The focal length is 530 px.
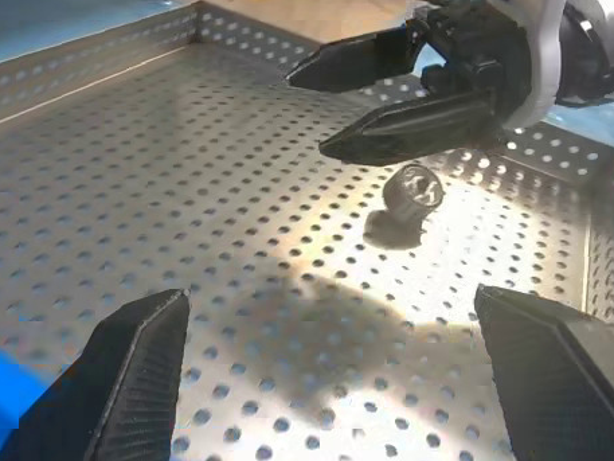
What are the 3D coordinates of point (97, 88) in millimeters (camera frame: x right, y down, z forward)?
(-172, -117, 426)

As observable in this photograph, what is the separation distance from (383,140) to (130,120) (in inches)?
8.89

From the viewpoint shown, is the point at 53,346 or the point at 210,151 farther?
the point at 210,151

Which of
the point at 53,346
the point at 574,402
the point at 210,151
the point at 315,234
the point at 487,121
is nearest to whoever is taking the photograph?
the point at 574,402

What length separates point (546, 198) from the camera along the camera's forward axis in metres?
0.408

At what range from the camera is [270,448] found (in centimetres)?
20.5

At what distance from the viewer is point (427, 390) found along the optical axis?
243mm

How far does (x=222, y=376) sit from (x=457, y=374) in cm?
11.3

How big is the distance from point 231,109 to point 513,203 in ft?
0.760

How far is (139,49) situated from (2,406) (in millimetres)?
388

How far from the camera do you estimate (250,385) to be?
22.7 cm

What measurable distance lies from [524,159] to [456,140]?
0.212 m

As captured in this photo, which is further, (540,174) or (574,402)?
(540,174)

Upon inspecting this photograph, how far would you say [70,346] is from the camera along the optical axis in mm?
225

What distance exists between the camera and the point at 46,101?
0.392 meters

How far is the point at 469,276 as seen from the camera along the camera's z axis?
1.043ft

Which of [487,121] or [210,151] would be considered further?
[210,151]

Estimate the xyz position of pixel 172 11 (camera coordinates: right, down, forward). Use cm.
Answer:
(-12.5, -20.3, 49.1)

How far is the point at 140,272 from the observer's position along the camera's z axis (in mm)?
270

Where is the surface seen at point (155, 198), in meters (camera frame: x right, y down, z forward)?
(-0.094, -0.020, 0.323)

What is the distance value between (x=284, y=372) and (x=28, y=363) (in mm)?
111

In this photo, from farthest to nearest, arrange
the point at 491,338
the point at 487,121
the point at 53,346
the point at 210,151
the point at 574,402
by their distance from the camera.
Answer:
the point at 210,151
the point at 487,121
the point at 53,346
the point at 491,338
the point at 574,402

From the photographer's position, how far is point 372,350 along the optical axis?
0.257m
